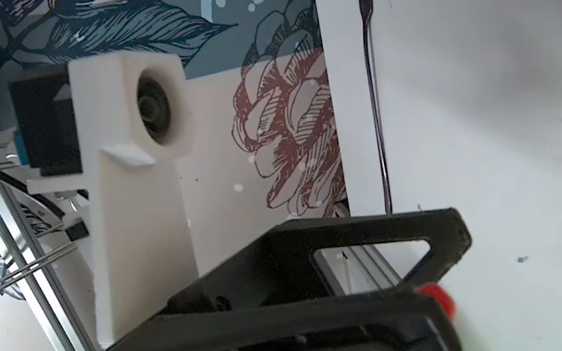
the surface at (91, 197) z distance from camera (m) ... 0.141
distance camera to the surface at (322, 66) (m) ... 0.554
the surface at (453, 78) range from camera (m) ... 0.261
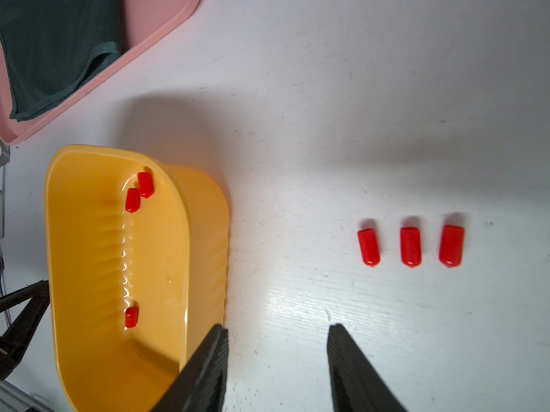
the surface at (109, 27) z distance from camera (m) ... 0.212
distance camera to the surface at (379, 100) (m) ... 0.152
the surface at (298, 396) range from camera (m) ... 0.202
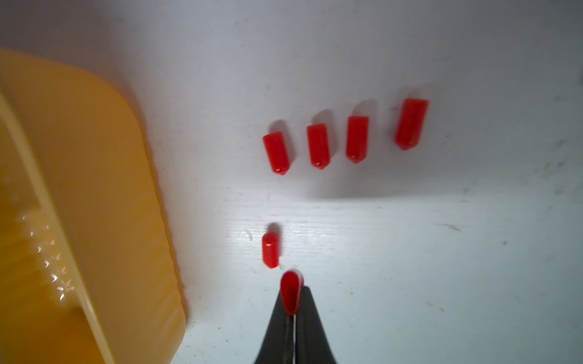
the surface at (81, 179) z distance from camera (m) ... 0.103
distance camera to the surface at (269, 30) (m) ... 0.110
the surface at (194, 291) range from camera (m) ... 0.174
